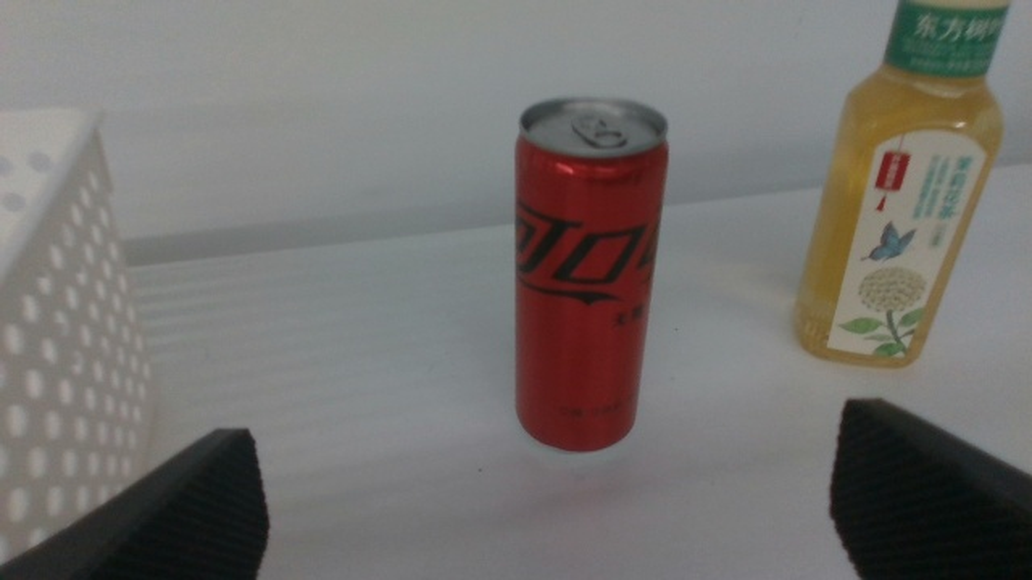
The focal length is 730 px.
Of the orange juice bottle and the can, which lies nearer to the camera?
The can.
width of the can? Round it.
About 5 cm.
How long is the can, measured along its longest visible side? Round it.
About 15 cm.
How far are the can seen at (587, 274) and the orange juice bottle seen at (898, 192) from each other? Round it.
About 15 cm.
